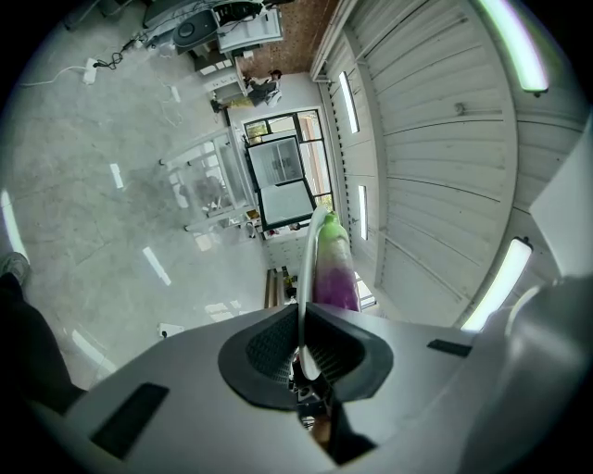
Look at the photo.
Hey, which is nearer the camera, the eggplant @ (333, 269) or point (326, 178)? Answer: eggplant @ (333, 269)
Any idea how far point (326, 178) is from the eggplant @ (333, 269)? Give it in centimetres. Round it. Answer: 458
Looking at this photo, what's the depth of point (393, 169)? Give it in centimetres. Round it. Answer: 196
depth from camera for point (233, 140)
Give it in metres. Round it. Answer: 0.93
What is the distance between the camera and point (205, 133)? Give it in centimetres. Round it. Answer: 175
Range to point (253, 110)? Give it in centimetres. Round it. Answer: 288
